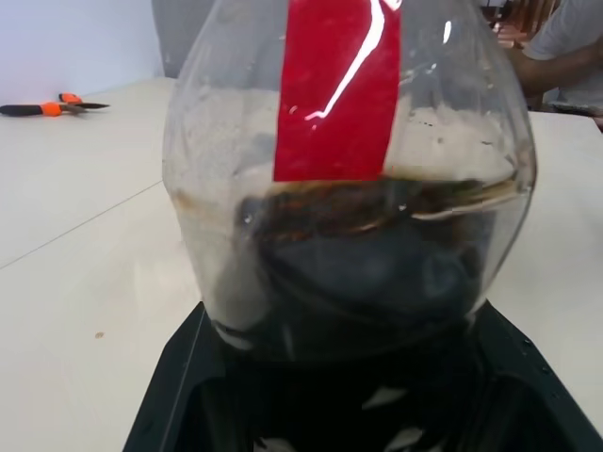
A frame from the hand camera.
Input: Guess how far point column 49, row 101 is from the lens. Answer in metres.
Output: 0.667 m
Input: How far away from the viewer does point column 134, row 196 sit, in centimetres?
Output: 35.6 cm
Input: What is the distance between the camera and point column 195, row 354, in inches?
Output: 2.7 in
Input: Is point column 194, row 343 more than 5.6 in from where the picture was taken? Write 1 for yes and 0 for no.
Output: 0
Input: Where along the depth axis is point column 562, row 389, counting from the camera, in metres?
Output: 0.063 m
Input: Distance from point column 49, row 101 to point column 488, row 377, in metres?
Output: 0.817 m
